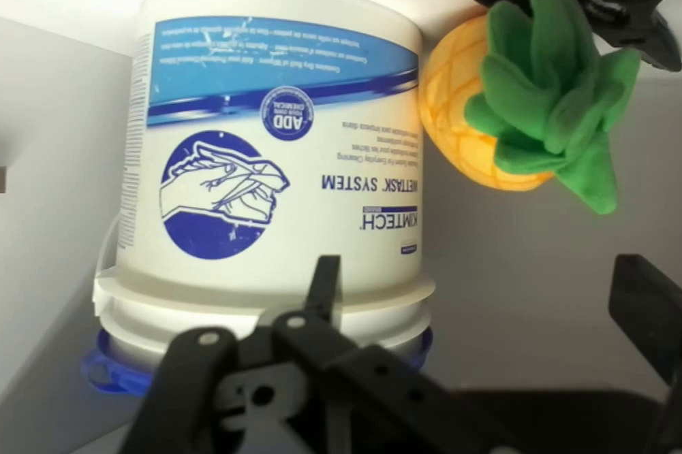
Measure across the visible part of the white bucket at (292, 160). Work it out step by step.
Real size ~ 15.0 cm
Edge pixels: (122, 187), (422, 172)
Size in the image = sqrt((422 - 122)**2 + (187 - 172)**2) = 300 px
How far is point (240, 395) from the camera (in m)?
0.109
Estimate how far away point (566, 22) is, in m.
0.153
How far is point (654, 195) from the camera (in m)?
0.368
